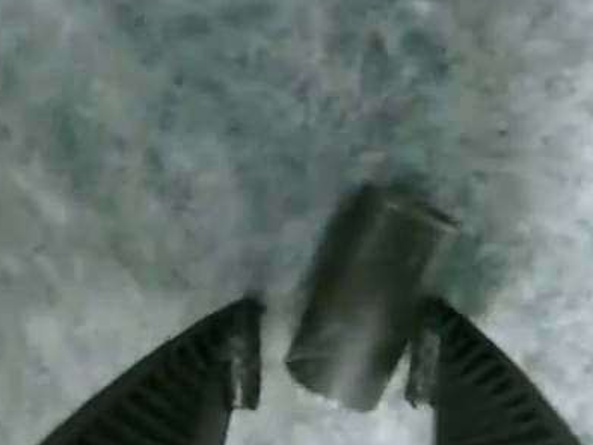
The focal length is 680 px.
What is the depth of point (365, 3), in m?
0.111
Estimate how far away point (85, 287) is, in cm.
11.6
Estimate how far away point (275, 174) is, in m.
0.115
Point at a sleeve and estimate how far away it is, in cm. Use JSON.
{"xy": [368, 291], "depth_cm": 11.5}
